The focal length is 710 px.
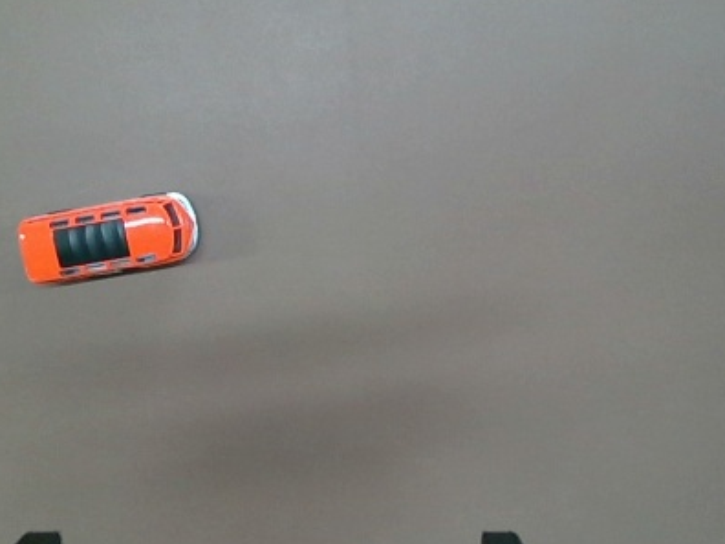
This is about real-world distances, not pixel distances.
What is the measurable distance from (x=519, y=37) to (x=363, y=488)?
14.89 inches

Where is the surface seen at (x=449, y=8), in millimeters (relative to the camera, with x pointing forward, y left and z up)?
(538, -65, 198)

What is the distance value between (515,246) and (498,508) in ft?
0.724

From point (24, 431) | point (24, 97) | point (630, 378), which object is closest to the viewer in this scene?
point (24, 97)

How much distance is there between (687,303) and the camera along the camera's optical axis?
0.591 metres

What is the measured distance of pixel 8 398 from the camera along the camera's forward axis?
54.9 cm

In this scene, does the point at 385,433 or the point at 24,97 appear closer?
the point at 24,97

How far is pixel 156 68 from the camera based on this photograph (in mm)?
524

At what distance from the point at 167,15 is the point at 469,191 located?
0.265 m

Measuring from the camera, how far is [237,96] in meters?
0.533

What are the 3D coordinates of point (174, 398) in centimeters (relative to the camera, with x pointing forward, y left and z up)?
(56.2, 15.1, -10.2)

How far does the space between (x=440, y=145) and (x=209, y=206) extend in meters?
0.184

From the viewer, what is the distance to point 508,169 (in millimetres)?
561

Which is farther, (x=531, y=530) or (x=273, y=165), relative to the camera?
(x=531, y=530)

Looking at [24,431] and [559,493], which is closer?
[24,431]

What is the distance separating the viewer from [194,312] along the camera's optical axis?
55.4 cm

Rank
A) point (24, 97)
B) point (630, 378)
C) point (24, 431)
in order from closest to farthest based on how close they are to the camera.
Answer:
point (24, 97), point (24, 431), point (630, 378)

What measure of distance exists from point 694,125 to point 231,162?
14.27 inches

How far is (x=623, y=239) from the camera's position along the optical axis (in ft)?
1.895

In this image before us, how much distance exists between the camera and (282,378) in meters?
0.568

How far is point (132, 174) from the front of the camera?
534mm

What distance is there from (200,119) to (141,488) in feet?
0.986

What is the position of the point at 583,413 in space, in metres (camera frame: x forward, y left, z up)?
(0.596, -0.181, -0.117)
